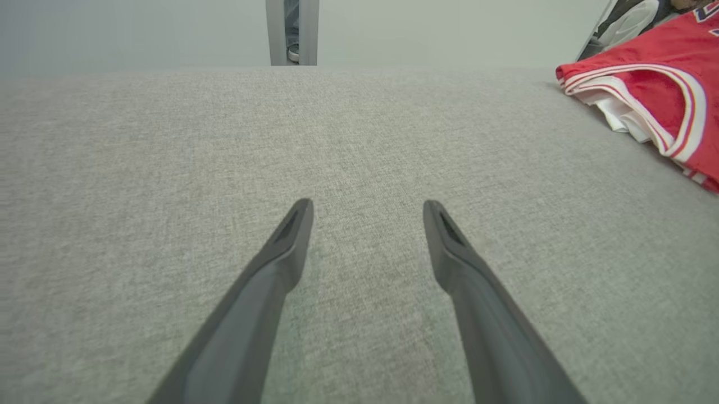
- What is the distance between the camera and the garment at 663,84?
- approximately 27.6 cm
- Give me the depth of the spot at 587,195.
- approximately 19.2 cm
- Answer this for the image: the spot at 368,260 closer to the camera than the spot at 450,97?
- yes
- Depth reading at the spot at 662,255?
- approximately 16.4 cm
